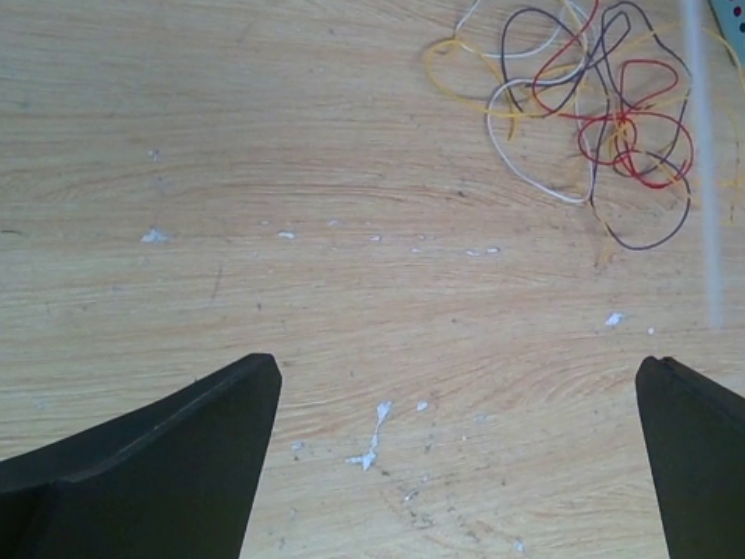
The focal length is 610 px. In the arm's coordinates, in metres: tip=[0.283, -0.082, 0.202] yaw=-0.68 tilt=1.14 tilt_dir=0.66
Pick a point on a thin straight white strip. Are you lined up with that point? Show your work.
Thin straight white strip: pixel (713, 231)
Spot straight below the gripper: (276, 404)
Offset right in the picture ≈ 0.338 m
Offset up in the picture ≈ 0.146 m
Picture right, in the arm's axes = (cos(yaw), sin(yaw)) = (cos(-0.68), sin(-0.68)) = (0.778, -0.629)
Picture up, in the arm's axes = (-sin(yaw), cos(yaw)) = (0.629, 0.778)
Move = offset right × picture right + offset up × picture up = 0.338 × (0.778, -0.629) + 0.146 × (0.629, 0.778) = (0.355, -0.099) m
Goal = tip + move = (0.283, -0.082) + (0.355, -0.099) = (0.638, -0.181) m
Distance to move = √(0.355² + (-0.099)²) = 0.369 m
Lined up (within 0.02 m)? 0.369 ≥ 0.02, so no
